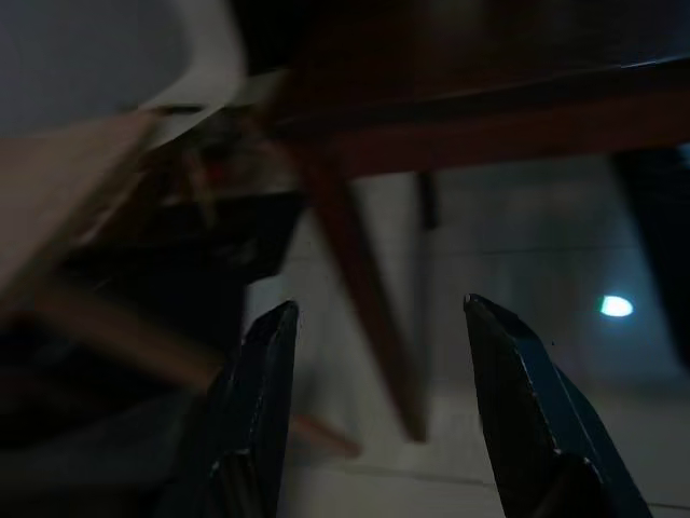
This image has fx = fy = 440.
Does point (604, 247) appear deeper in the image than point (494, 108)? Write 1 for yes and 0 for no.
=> 1
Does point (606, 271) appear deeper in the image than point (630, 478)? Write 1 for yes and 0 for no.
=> 1
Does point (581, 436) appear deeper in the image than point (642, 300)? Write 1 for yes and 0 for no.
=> 0
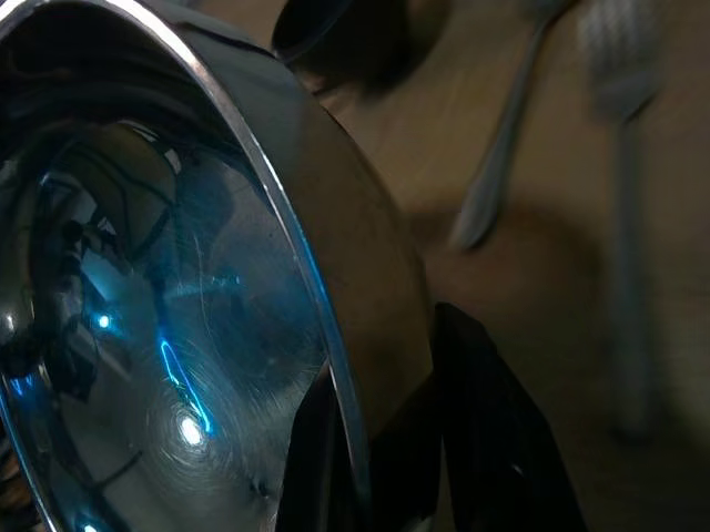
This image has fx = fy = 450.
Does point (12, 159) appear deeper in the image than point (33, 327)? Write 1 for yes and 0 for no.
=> 0
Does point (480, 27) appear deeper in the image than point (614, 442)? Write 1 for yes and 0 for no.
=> 1
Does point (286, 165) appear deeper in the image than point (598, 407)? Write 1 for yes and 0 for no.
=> 0
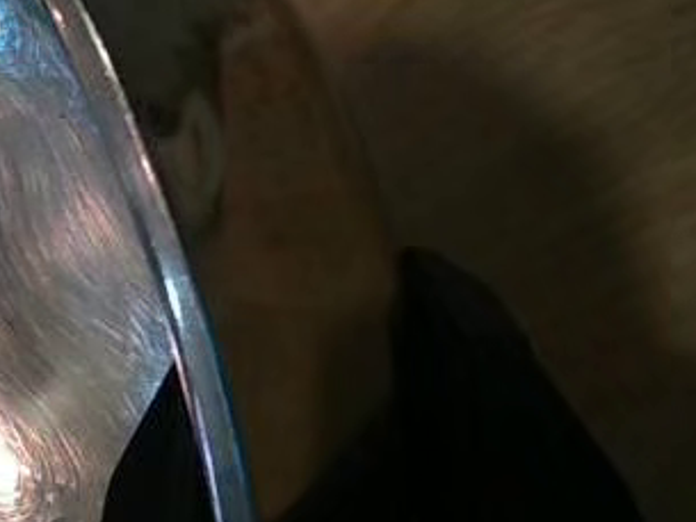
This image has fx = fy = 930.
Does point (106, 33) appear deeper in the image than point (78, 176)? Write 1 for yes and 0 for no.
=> 0
